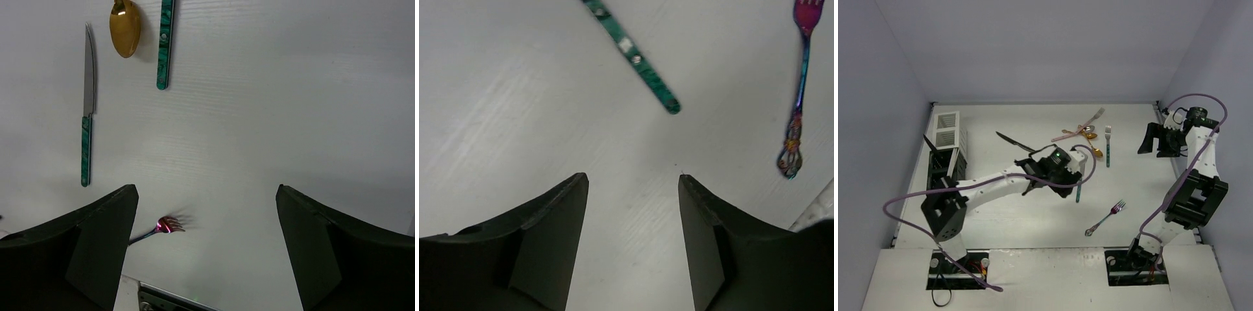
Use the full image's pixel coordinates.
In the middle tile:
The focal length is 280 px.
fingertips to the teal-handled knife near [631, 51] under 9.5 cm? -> No
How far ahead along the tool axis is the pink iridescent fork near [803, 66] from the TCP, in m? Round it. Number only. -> 0.13
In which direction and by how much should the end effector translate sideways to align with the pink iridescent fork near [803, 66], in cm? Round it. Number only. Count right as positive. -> +15
